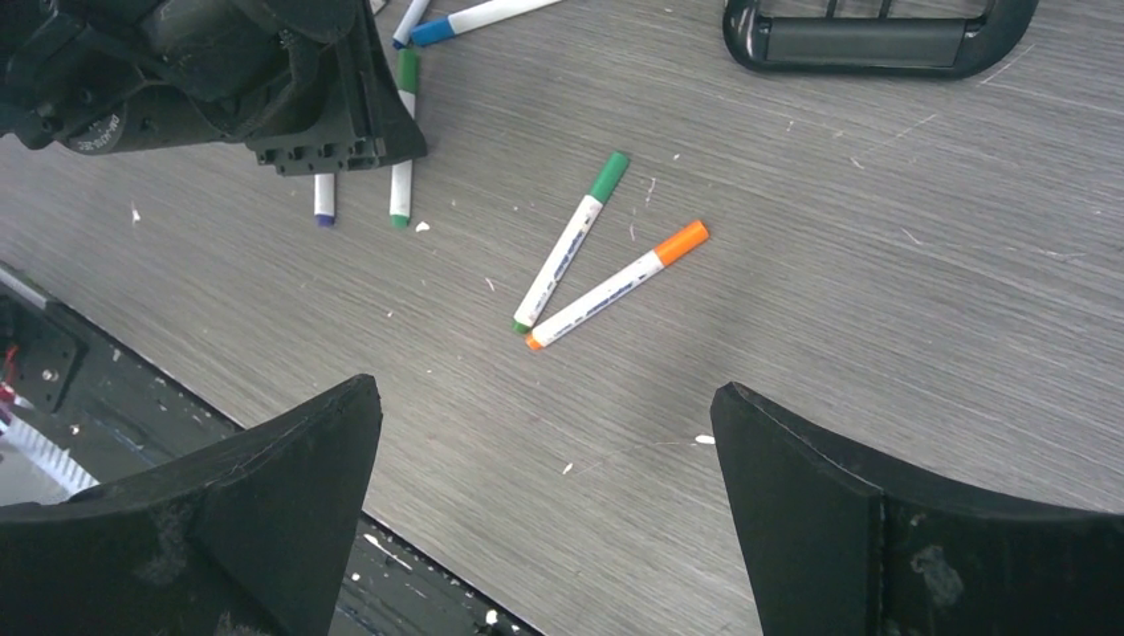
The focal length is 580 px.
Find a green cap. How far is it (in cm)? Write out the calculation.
Pixel: (614, 168)
Opposite edges: (596, 198), (623, 154)
Size in pixels = sqrt((623 - 596)^2 + (198 - 154)^2) = 52 px
Actual size ≈ 3.0 cm
Depth = focal length * actual size / size in pixels = 580 * 3.0 / 52 = 33.5 cm
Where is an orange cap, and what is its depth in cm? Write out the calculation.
Pixel: (692, 235)
Opposite edges: (659, 258), (704, 228)
Size in pixels = sqrt((704 - 659)^2 + (258 - 228)^2) = 54 px
Actual size ≈ 3.0 cm
Depth = focal length * actual size / size in pixels = 580 * 3.0 / 54 = 32.2 cm
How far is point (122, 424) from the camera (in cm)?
46.2
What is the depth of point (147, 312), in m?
0.465
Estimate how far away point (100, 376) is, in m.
0.475
